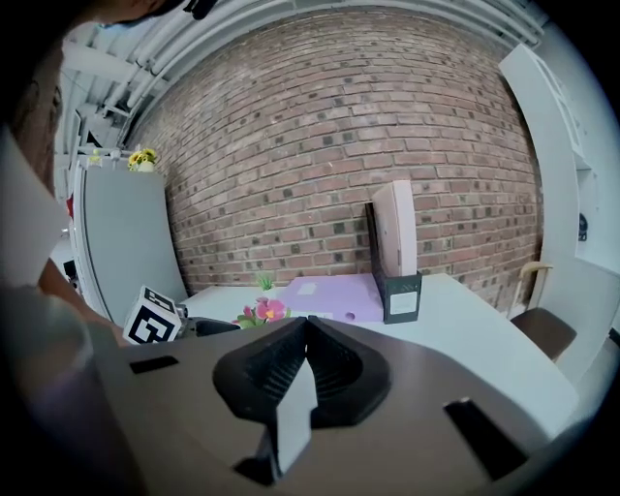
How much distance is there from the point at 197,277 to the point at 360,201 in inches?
41.11

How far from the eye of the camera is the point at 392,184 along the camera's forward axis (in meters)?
0.26

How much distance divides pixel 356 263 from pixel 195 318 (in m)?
0.54

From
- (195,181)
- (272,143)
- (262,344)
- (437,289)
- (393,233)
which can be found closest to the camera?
(262,344)

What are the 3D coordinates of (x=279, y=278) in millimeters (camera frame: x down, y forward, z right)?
(150, 665, -146)

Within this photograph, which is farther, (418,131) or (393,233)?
(418,131)

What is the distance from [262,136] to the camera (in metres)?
0.55

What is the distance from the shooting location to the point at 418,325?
11.01 inches

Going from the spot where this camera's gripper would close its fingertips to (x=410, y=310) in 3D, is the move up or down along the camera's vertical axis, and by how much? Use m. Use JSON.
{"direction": "down", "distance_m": 0.100}

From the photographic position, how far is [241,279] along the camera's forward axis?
2.357 ft

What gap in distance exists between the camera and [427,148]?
1.385 ft

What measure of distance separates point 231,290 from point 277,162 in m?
0.66

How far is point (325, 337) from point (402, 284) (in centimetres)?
28.6

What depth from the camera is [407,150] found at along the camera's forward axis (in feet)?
1.46

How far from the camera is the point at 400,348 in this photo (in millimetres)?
60

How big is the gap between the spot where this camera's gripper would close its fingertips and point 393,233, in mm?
291

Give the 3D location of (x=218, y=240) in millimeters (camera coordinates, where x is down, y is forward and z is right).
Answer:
(-30, 705, -491)

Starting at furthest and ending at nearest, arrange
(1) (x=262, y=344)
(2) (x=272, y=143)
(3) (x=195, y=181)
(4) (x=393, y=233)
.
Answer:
(3) (x=195, y=181) > (2) (x=272, y=143) > (4) (x=393, y=233) > (1) (x=262, y=344)

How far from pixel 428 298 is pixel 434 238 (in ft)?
0.86

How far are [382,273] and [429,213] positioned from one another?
0.37 metres

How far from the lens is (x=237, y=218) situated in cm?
65.2

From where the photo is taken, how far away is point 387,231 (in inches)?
13.46

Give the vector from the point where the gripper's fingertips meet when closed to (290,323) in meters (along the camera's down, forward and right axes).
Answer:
(0.002, -0.010, -0.008)

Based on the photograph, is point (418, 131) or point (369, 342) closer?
point (369, 342)

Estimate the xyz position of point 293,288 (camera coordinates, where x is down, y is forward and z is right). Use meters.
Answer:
(0.157, 0.534, -0.066)

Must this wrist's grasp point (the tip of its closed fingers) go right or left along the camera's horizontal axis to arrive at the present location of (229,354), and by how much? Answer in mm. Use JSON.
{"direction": "left", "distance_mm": 31}
